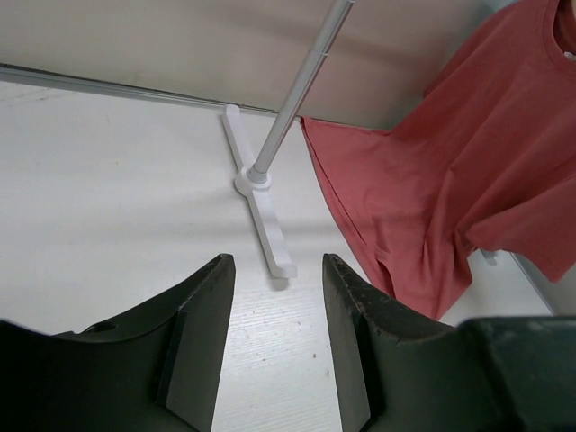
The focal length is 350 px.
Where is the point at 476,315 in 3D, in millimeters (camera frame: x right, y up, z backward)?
(336, -170, -630)

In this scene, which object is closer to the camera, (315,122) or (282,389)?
(282,389)

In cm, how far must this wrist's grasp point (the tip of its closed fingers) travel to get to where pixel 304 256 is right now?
41.1

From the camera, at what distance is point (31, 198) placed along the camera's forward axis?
44.3 cm

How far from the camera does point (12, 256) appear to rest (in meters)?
0.40

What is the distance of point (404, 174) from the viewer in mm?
775

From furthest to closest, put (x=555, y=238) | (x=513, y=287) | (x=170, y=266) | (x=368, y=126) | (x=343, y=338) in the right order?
1. (x=368, y=126)
2. (x=513, y=287)
3. (x=555, y=238)
4. (x=170, y=266)
5. (x=343, y=338)

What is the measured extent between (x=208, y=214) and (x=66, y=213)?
0.18 meters

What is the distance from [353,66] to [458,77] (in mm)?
217

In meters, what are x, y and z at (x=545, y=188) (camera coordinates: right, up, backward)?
(0.407, 0.052, -0.556)

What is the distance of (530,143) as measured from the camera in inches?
22.59

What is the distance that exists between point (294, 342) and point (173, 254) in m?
0.20

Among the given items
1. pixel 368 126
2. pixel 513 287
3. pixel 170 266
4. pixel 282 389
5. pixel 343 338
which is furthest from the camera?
pixel 368 126

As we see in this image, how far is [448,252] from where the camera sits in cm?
65.6

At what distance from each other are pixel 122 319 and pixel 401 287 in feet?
1.85

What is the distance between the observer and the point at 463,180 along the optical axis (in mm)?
672

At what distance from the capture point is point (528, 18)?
0.60m

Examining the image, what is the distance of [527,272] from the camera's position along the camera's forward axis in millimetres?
791

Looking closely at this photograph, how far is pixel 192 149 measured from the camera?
600 mm

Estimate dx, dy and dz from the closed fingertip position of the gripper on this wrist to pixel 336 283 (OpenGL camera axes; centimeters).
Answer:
(2.0, -0.4, 3.8)

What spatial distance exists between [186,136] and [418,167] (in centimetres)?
50.0

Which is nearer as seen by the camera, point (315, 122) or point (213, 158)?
point (213, 158)

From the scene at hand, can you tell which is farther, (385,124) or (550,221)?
(385,124)

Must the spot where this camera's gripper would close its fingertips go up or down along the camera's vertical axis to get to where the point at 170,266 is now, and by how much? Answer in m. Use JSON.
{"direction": "down", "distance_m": 0.044}

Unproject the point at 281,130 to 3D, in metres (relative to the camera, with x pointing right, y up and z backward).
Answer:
(-0.013, 0.128, -0.502)

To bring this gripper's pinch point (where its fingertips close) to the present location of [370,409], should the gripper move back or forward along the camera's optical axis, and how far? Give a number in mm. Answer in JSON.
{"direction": "back", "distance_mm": 80}

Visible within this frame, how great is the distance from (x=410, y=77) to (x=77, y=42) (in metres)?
0.69
